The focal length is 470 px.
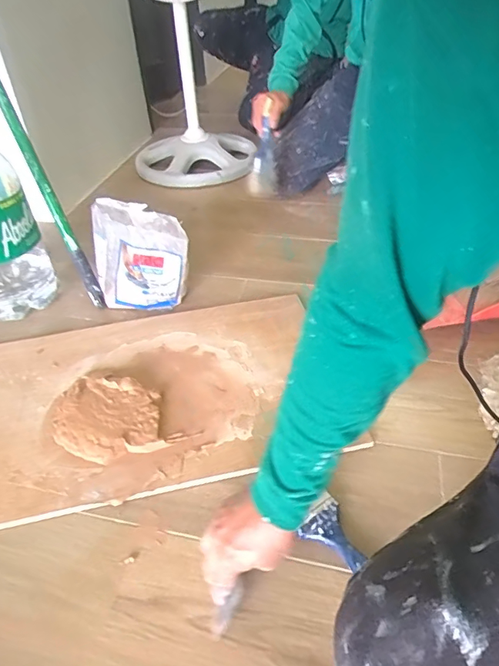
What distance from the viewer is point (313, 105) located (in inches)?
50.33

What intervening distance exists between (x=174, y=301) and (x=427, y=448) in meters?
0.582

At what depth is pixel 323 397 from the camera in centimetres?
41.0

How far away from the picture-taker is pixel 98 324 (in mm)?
986

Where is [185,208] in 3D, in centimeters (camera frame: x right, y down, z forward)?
(-19.4, -37.4, 140.6)

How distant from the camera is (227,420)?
76.0 centimetres

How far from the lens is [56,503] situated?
2.175ft

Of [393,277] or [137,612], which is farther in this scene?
[137,612]

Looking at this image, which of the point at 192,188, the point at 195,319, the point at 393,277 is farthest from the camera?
the point at 192,188

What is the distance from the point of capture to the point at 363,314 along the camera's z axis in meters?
0.344

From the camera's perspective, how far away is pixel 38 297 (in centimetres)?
105.4

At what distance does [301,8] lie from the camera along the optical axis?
116.0cm

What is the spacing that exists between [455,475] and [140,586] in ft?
1.519

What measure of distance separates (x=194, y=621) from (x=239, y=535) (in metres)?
0.150

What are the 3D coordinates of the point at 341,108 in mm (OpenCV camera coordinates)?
(249, -607, 1263)

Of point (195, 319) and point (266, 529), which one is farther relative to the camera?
point (195, 319)

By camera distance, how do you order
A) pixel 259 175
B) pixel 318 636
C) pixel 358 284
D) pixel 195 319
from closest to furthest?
1. pixel 358 284
2. pixel 318 636
3. pixel 195 319
4. pixel 259 175

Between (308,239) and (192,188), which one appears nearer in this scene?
(308,239)

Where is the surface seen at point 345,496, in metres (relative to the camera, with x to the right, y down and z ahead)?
(0.133, 0.227, 0.649)

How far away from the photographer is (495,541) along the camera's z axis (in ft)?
0.934

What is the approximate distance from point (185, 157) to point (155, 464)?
1145mm

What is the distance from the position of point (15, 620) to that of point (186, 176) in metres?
1.259

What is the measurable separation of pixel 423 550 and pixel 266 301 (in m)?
0.731
